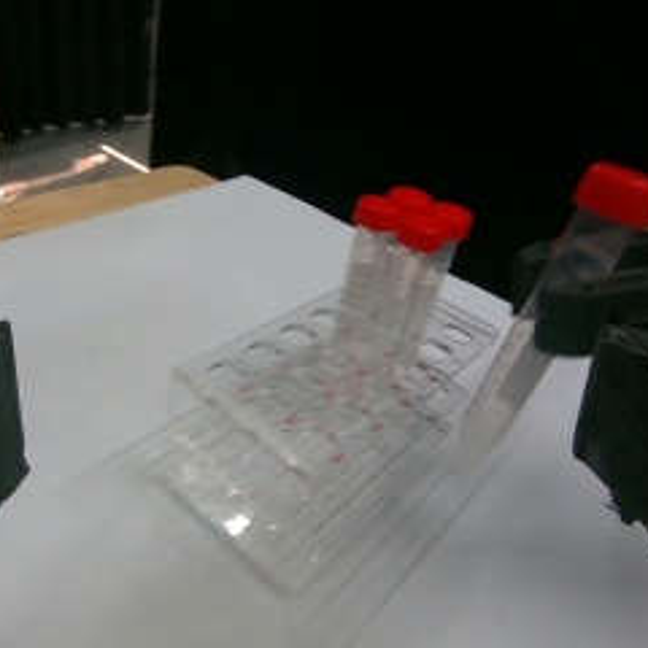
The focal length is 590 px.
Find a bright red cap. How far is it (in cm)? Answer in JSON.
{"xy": [619, 195], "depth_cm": 15.3}
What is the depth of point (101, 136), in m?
2.35
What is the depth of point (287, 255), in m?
0.49
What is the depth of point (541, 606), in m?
0.26
